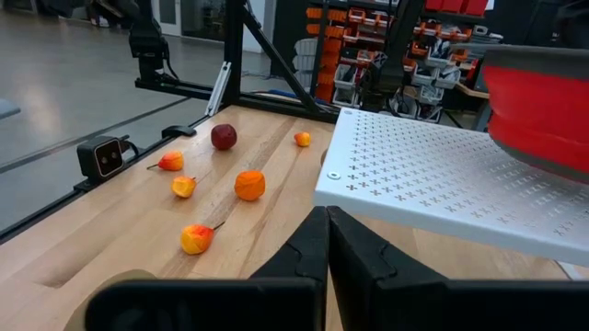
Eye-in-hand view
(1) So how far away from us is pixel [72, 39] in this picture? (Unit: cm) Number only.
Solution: 533.5
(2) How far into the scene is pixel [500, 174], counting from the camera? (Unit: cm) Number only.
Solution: 25.1
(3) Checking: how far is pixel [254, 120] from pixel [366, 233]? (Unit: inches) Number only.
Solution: 25.7
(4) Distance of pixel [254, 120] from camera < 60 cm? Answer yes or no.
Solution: No.
